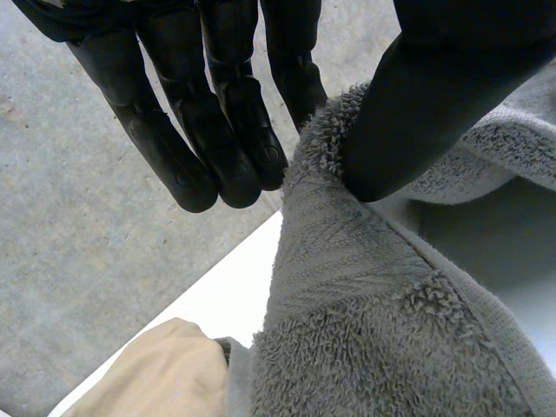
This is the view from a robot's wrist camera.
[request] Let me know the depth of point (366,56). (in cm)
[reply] The depth is 76.0 centimetres.
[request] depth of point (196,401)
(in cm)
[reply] Close to 24.4 centimetres.
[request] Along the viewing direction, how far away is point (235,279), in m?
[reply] About 0.596 metres from the camera.
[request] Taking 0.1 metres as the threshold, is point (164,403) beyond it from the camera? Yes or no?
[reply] yes
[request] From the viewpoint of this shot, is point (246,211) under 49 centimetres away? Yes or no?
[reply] no
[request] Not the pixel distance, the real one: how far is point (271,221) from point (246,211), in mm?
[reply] roughly 55 millimetres
